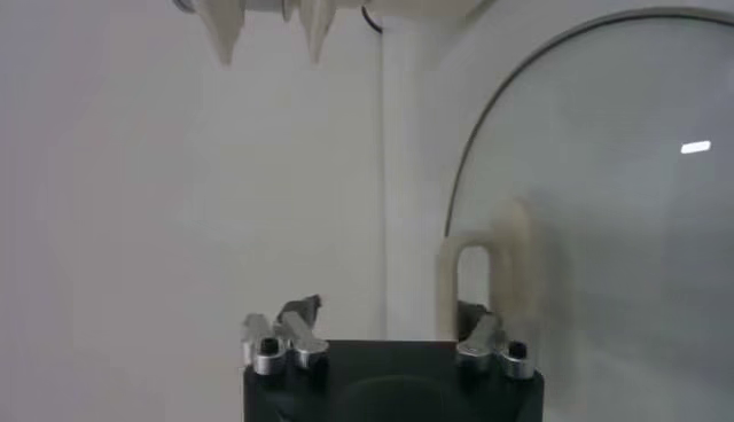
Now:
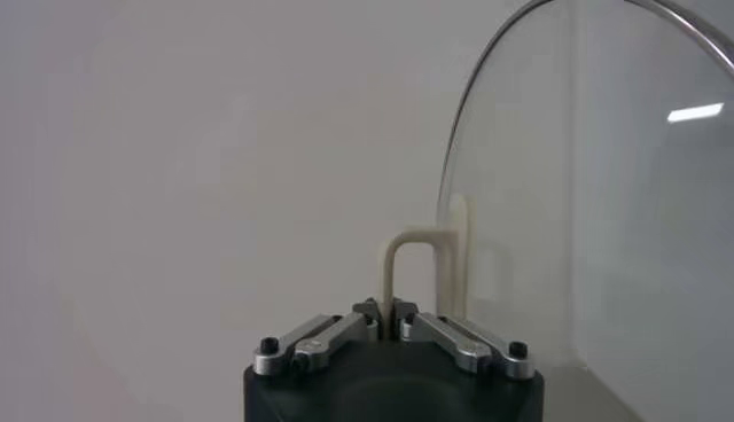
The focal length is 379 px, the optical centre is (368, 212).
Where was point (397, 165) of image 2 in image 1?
[201, 210]
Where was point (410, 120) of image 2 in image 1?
[216, 165]
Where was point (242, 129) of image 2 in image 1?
[16, 163]
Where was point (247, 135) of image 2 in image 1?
[22, 171]
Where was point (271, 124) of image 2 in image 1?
[55, 160]
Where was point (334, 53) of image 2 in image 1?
[136, 91]
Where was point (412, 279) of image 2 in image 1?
[215, 332]
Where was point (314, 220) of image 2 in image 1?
[103, 269]
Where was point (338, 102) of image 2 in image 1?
[138, 142]
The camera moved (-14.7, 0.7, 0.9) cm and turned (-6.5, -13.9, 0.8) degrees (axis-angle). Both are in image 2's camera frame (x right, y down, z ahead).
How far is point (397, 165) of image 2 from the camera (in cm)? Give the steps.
Same point in image 1: (201, 210)
Lens distortion: small
With the camera's turn undone = (201, 210) rotated by (6.5, 13.9, -0.8) degrees = (301, 170)
Shift in x = 301 - 397 = -96 px
Pixels from centre = 301 - 368 = -67 px
Depth = (focal length × move right - pixels from centre × move ahead) / shift = (379 × (-14.7) - (-67) × 0.9) / (-96) = (-5571.3 - (-60.3)) / (-96) = -5511 / (-96) = 57.4 cm
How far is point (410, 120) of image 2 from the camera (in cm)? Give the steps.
Same point in image 1: (216, 165)
Lens distortion: small
With the camera's turn undone = (216, 165) rotated by (6.5, 13.9, -0.8) degrees = (312, 126)
Shift in x = 312 - 410 = -98 px
Pixels from centre = 312 - 368 = -56 px
Depth = (focal length × move right - pixels from centre × move ahead) / shift = (379 × (-14.7) - (-56) × 0.9) / (-98) = (-5571.3 - (-50.4)) / (-98) = -5520.9 / (-98) = 56.3 cm
